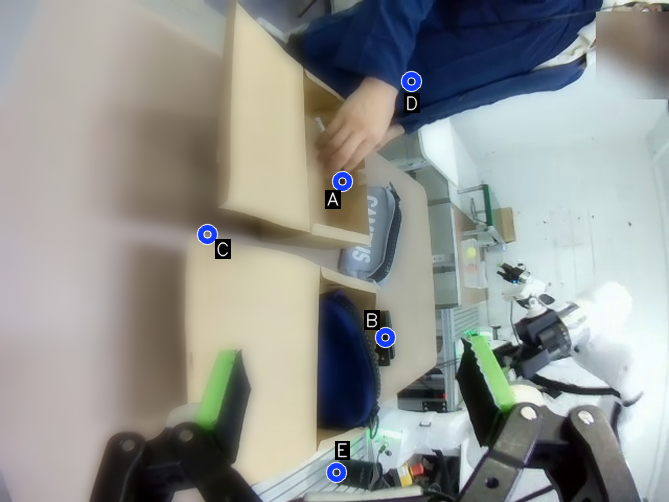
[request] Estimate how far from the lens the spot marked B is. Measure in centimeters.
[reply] ~80.1 centimetres
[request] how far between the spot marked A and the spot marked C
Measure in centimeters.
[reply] ~27.0 centimetres
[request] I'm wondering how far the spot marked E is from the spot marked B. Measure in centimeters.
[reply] ~39.8 centimetres
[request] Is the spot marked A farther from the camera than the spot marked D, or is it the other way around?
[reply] The spot marked D
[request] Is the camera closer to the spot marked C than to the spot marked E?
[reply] Yes
